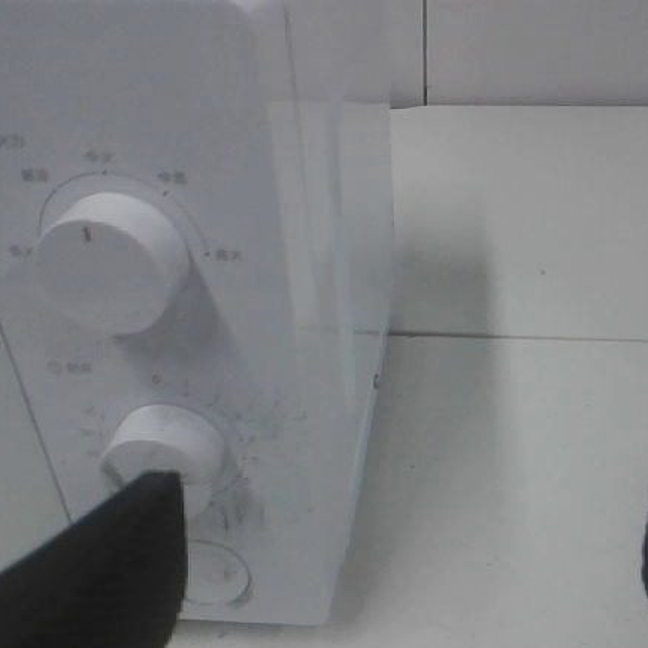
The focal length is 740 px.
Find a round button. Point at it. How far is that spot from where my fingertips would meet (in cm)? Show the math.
Where the fingertips would meet: pixel (416, 523), depth: about 12.0 cm
Round button: pixel (111, 260), depth: about 19.7 cm
Ahead = object depth - fingertip depth = 19.7 - 12.0 = 7.7 cm
Right of the fingertips: about -8.0 cm
Down from the fingertips: about -4.9 cm
Total distance = sqrt(ahead^2 + right^2 + down^2) = sqrt(7.7^2 + (-8.0)^2 + (-4.9)^2) = 12.1 cm
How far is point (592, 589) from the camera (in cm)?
33.5
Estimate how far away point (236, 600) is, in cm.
29.1
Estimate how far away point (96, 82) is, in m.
0.190
